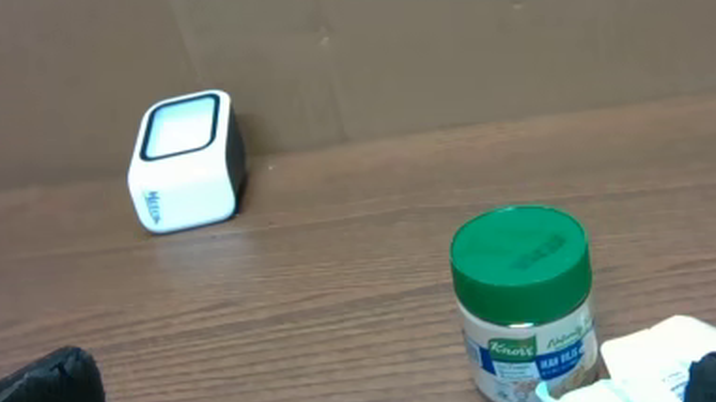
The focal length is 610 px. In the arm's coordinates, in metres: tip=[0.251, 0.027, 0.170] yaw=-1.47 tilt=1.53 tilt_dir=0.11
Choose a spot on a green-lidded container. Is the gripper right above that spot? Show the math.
Green-lidded container: pixel (519, 250)
Spot straight below the gripper: below the picture
Offset right in the picture ≈ 0.036 m
Offset up in the picture ≈ 0.163 m
Picture right, in the arm's axes = (cos(yaw), sin(yaw)) = (cos(-1.47), sin(-1.47)) = (0.101, -0.995)
Picture up, in the arm's axes = (-sin(yaw), cos(yaw)) = (0.995, 0.101)
Move = offset right × picture right + offset up × picture up = 0.036 × (0.101, -0.995) + 0.163 × (0.995, 0.101) = (0.166, -0.019) m
Target = tip + move = (0.251, 0.027) + (0.166, -0.019) = (0.417, 0.008) m
Distance to move = √(0.166² + (-0.019)²) = 0.167 m
Lined up (within 0.02 m)? 0.167 ≥ 0.02, so no
